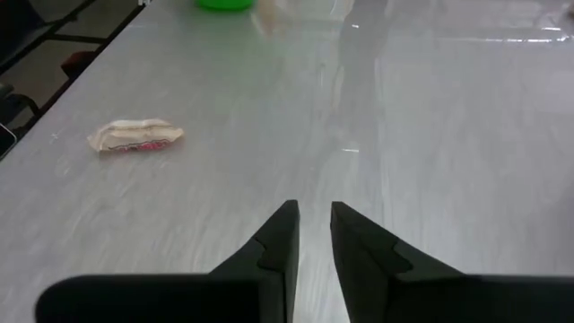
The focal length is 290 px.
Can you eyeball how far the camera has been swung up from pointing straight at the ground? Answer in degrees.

38

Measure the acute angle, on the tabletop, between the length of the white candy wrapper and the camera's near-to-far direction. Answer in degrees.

82

